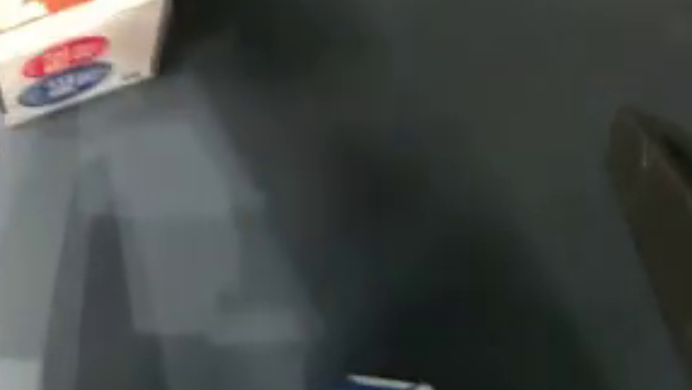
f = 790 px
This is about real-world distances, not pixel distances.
Please give distance of the point at <177, 66> from the point at <342, 342>. -> Roughly 8.1 cm
From where this photo was taken, how far away is the point at <25, 233>? -> Roughly 17.9 cm
Please tell me whether the point at <644, 47> or the point at <342, 342> is farther from the camera. -> The point at <644, 47>
Tell me how far into the scene the point at <647, 163> sits, measured from the camera. -> Roughly 11.9 cm
What's the camera depth reading for the point at <407, 100>? -> Roughly 22.2 cm
